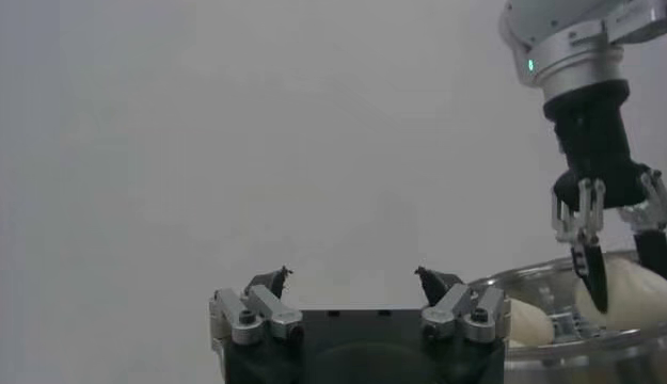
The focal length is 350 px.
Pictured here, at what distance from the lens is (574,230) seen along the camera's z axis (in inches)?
11.04

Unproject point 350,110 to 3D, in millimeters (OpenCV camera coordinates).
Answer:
(32, -154, 664)

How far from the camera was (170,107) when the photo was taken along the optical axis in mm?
635

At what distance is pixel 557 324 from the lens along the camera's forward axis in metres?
0.458

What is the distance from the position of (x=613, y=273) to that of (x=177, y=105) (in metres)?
0.663

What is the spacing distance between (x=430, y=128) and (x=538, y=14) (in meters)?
0.371

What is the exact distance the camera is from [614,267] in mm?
292

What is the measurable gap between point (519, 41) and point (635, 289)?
0.767 ft

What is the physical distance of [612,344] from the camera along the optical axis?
0.243 m

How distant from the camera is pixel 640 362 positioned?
241 millimetres

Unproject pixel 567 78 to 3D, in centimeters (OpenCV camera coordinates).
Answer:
(19.7, -9.6, 29.3)

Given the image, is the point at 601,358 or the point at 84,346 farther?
the point at 84,346

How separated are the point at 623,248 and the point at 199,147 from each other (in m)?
0.825

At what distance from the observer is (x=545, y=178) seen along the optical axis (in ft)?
2.212

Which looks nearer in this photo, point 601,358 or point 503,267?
point 601,358

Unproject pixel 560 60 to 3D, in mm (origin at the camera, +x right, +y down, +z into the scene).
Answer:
(192, -111, 294)

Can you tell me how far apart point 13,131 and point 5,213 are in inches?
5.57

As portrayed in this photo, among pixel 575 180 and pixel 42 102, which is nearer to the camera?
pixel 575 180

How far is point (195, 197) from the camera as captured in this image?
0.630 meters

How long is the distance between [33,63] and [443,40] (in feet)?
2.456

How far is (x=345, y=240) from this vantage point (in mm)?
643
